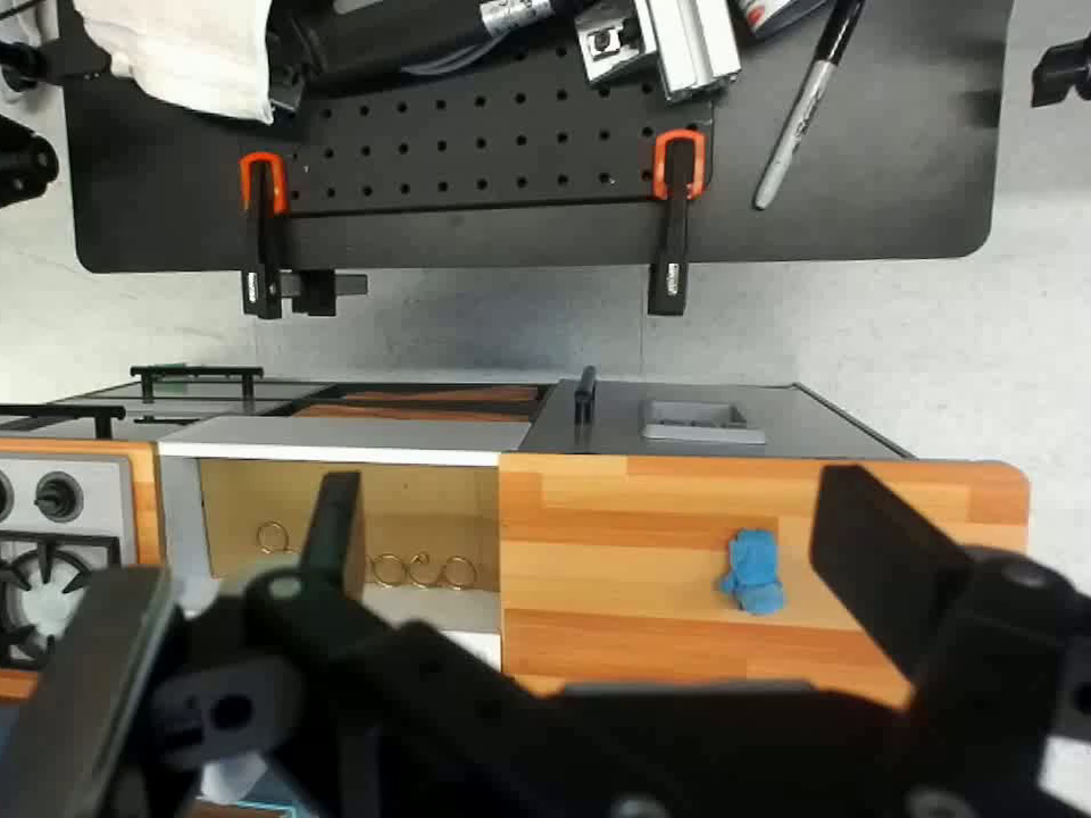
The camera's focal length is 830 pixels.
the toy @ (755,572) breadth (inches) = 1.7
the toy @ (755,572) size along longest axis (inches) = 2.6
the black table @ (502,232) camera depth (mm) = 707
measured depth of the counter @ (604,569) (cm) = 70.8
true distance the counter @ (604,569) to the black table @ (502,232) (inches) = 11.8
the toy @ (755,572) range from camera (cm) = 64.7
